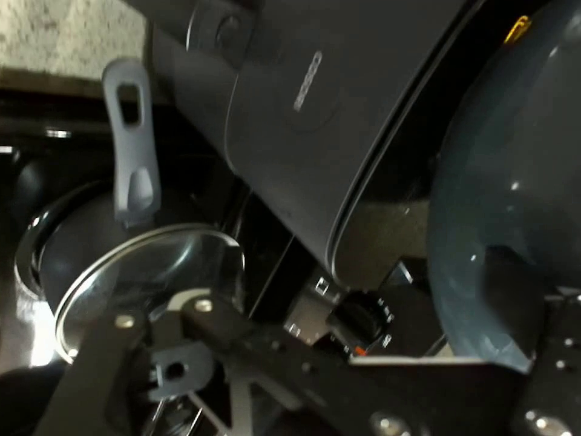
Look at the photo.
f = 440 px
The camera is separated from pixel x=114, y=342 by 9.9 cm.
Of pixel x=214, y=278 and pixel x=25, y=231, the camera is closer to pixel x=25, y=231.
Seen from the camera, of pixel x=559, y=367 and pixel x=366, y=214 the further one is pixel x=366, y=214.
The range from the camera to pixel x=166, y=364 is 11.2 cm.
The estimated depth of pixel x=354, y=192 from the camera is 25.9 cm.
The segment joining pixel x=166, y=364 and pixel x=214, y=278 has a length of 38.8 cm.
